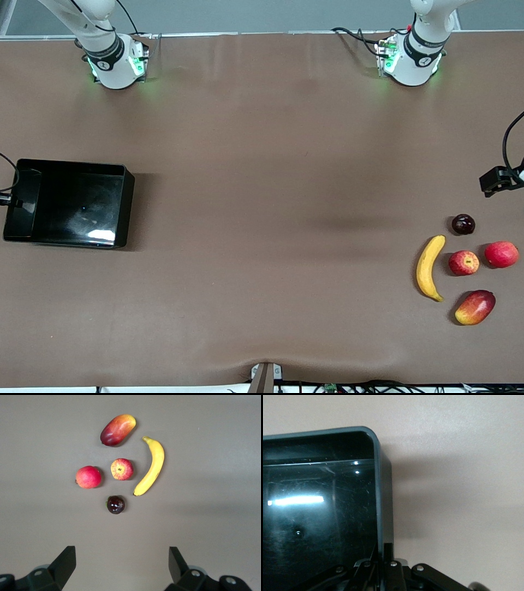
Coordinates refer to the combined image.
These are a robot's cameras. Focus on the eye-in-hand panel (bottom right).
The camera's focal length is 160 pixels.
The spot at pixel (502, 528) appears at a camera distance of 8.4 inches.
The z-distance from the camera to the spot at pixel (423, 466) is 8.2 inches.
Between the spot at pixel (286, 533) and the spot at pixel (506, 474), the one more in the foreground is the spot at pixel (506, 474).
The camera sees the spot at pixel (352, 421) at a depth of 8.2 inches.
